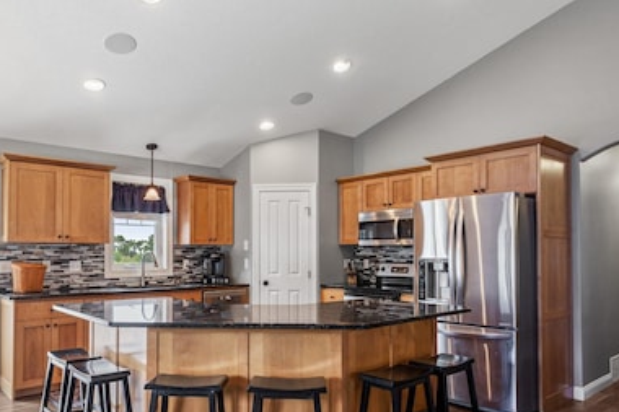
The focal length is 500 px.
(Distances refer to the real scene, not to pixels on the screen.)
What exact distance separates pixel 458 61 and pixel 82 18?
364 centimetres

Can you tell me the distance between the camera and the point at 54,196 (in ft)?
16.6

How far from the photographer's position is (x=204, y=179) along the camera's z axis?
6.28 m

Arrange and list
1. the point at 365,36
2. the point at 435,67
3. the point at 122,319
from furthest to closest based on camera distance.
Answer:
1. the point at 435,67
2. the point at 365,36
3. the point at 122,319

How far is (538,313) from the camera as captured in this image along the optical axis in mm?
4277

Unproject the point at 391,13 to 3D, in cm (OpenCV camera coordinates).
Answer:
(67, -157, 434)

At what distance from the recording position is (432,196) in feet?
16.6

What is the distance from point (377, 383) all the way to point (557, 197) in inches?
113

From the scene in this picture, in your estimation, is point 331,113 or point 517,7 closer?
point 517,7

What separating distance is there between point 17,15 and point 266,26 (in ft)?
5.86

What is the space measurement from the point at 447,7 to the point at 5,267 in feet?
16.0

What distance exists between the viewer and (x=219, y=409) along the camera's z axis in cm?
272

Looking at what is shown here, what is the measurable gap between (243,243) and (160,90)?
230cm

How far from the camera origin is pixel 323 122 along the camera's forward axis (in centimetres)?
610

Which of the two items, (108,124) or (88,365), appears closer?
(88,365)

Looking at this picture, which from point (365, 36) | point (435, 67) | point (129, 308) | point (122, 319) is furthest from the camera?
point (435, 67)

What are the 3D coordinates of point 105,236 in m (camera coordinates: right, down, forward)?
(-2.26, 0.35, 5.38)

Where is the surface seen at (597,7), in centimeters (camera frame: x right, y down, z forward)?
(254, -174, 476)

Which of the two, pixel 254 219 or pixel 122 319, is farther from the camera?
pixel 254 219

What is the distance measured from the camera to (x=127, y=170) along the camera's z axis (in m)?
5.97

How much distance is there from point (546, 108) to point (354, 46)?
1.95 metres

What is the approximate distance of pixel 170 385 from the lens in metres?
2.57

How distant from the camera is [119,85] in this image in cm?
454
